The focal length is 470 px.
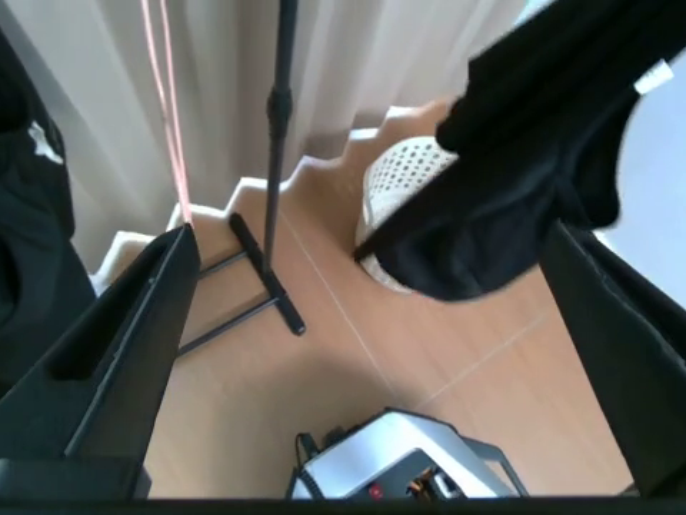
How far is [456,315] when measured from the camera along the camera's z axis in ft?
4.719

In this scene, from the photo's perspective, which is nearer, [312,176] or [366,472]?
[366,472]

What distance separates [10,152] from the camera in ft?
1.151

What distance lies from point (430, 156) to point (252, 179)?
0.536 meters

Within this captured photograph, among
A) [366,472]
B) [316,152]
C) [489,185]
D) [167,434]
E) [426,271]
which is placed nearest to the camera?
[489,185]

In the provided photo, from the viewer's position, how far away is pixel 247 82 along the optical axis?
0.996m

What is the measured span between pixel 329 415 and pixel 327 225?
1.844ft

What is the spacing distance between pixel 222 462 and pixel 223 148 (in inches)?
31.23

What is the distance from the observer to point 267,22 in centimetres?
83.7

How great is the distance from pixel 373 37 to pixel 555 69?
0.696 meters

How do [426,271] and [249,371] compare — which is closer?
[426,271]

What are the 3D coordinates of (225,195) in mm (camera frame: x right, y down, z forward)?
(-336, -177, 1324)

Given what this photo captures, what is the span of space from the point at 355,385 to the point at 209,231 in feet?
2.022

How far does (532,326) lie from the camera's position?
4.823ft

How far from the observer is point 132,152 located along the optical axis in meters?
0.922

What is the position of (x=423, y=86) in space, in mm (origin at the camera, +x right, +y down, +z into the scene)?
(256, -546, 1491)

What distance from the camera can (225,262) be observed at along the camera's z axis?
134.3 cm

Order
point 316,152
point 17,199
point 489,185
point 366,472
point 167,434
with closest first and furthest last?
point 17,199 < point 489,185 < point 366,472 < point 167,434 < point 316,152

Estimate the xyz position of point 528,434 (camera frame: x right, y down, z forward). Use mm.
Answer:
(537, 513, 1354)

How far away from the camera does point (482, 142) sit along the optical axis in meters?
0.496

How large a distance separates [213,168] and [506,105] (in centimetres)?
85.2

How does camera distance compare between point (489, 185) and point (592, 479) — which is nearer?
point (489, 185)

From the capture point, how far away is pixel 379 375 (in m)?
1.336
